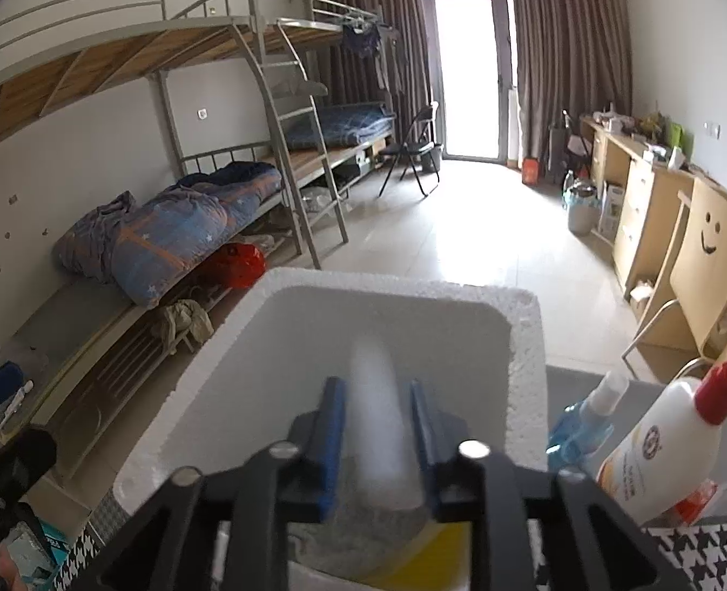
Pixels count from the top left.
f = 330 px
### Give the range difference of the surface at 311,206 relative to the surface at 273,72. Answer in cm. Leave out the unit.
-50

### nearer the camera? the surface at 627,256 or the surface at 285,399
surface at 285,399

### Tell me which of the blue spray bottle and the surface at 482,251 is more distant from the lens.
surface at 482,251

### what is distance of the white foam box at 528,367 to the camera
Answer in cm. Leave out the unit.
13

